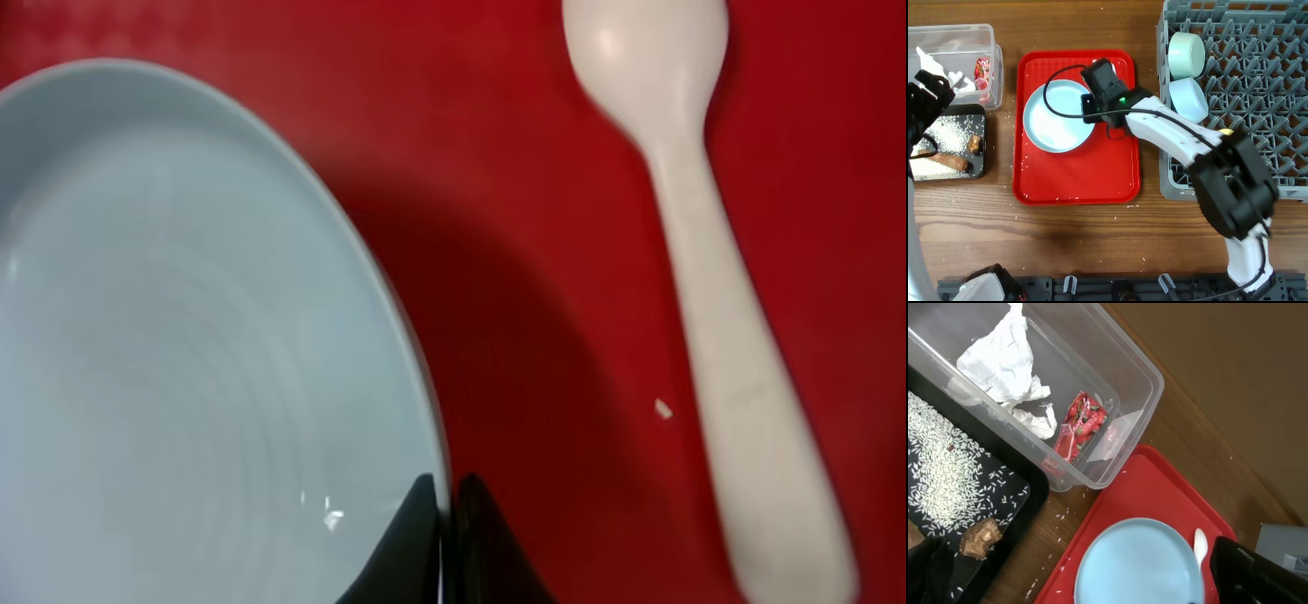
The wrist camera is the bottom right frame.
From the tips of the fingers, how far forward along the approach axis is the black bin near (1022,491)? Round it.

Around 0.21 meters

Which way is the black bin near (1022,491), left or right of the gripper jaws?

Left

